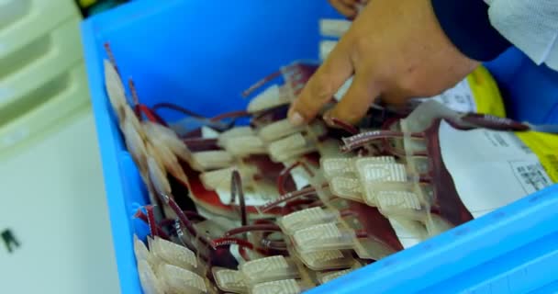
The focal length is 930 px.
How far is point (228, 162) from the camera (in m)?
0.870
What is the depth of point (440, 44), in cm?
73.7
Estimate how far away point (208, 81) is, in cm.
100.2
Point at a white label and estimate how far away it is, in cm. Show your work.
Pixel: (490, 167)
Endpoints: (440, 145), (541, 188)
Size in pixels = sqrt((541 - 440)^2 + (188 - 145)^2) = 110 px
Actual size: about 9.0 cm
Distance from the camera = focal length * actual size / size in pixels = 930 * 9.0 / 110 = 76.1 cm
